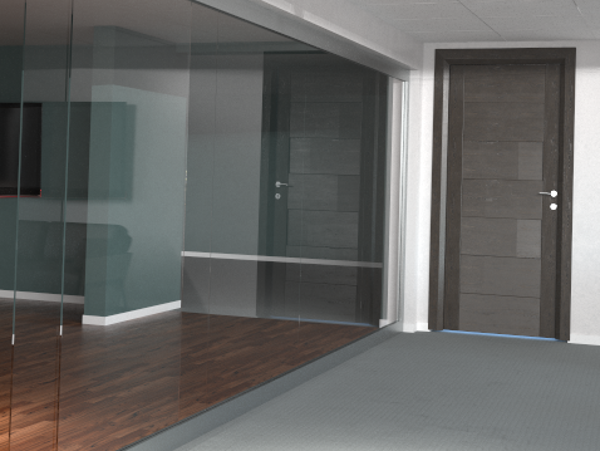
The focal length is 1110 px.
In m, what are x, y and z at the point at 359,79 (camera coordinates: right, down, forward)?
(0.39, -0.94, 7.17)

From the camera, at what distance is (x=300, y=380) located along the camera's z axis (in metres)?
6.21

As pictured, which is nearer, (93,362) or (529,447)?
(93,362)

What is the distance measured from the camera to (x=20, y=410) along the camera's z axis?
11.8 feet

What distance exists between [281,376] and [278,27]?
1.83 m

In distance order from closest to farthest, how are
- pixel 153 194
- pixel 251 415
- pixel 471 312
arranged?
pixel 153 194
pixel 251 415
pixel 471 312

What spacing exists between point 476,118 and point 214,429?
4169 mm

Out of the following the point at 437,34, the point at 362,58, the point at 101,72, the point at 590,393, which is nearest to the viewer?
the point at 101,72

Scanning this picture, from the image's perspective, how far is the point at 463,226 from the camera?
8.50 metres

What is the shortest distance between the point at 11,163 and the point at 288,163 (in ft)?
14.5

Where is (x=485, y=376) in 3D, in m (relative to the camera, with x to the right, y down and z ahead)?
(1.09, 0.88, 6.71)

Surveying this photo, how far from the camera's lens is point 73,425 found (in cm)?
390

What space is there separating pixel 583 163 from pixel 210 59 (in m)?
4.11

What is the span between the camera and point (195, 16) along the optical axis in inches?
185

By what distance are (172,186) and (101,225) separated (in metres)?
0.61

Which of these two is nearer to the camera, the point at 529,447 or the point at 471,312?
the point at 529,447

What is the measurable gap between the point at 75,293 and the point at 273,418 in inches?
68.2

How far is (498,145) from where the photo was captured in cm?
839

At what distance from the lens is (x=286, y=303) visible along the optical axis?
6.00 m

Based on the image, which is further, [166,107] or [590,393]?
[590,393]

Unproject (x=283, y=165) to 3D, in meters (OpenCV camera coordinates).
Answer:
(-0.09, -0.32, 5.85)

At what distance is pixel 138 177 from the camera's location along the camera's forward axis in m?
4.27

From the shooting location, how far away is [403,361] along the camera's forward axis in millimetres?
7144
